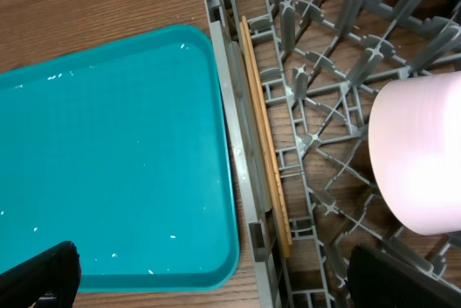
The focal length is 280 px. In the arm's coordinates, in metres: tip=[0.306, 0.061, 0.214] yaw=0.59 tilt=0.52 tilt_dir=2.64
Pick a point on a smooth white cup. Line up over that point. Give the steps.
Smooth white cup: pixel (434, 153)
Where the gripper would land: (254, 208)
Offset right in the image: about 0.110 m
Offset up in the image: about 0.041 m
Image right, in the arm's axes = (cos(yaw), sin(yaw)) = (cos(0.59), sin(0.59)) = (0.831, 0.556)
Image up, in the arm's axes = (-sin(yaw), cos(yaw)) = (-0.556, 0.831)
Move = offset right * image right + offset up * image up = 0.110 * (0.831, 0.556) + 0.041 * (-0.556, 0.831) = (0.069, 0.095) m
Goal = tip + move = (0.306, 0.061) + (0.069, 0.095) = (0.375, 0.156) m
Length of the move = sqrt(0.069^2 + 0.095^2) = 0.117 m
Lined up before moving (within 0.02 m)? 0.117 >= 0.02, so no
